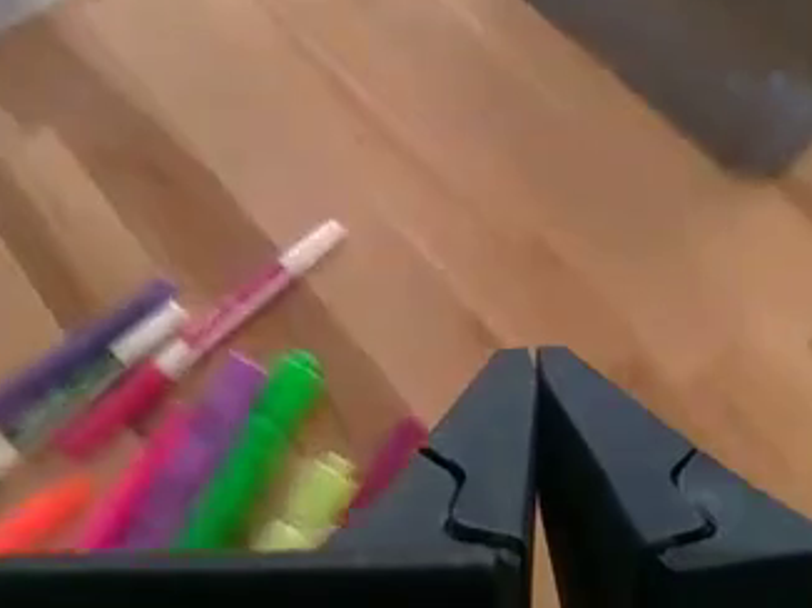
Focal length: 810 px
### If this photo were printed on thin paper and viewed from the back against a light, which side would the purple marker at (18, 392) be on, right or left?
right

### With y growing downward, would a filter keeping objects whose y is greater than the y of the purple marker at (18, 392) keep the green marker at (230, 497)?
yes

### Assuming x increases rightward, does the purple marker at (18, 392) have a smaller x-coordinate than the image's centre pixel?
yes

